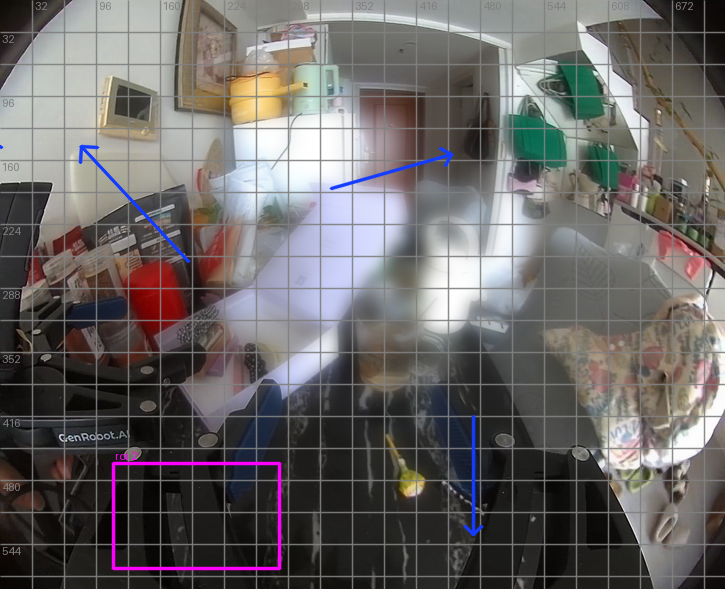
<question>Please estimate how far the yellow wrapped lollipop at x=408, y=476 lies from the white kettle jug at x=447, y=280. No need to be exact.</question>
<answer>about 29 cm</answer>
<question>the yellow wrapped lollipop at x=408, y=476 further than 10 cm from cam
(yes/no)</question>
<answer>yes</answer>
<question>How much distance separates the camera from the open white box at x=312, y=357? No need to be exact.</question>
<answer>about 38 cm</answer>
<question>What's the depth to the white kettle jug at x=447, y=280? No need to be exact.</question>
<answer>about 42 cm</answer>
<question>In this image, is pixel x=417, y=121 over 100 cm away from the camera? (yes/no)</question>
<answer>yes</answer>
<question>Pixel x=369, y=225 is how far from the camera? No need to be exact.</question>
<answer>about 48 cm</answer>
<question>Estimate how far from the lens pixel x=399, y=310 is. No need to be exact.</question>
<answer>about 37 cm</answer>
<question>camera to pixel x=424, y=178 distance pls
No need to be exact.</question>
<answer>about 360 cm</answer>
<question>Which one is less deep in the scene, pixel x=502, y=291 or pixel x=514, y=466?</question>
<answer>pixel x=514, y=466</answer>
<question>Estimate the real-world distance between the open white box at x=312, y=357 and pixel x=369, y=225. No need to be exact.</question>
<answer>about 25 cm</answer>
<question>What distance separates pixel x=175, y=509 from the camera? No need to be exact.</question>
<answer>about 20 cm</answer>
